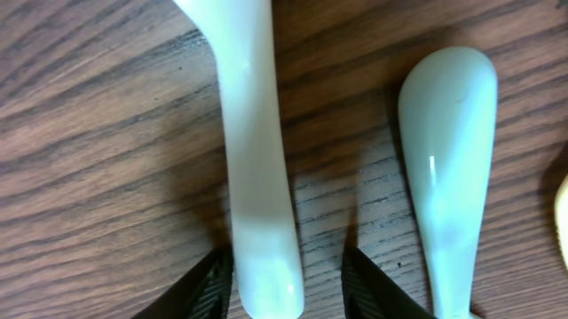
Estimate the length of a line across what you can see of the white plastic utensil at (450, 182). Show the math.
Real size ≈ 2.0 cm
Edges: (408, 178), (487, 186)
Size in pixels = √((487 − 408)² + (186 − 178)²) = 79 px
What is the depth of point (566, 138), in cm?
7.5
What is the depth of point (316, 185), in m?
0.08
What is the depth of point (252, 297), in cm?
9.0
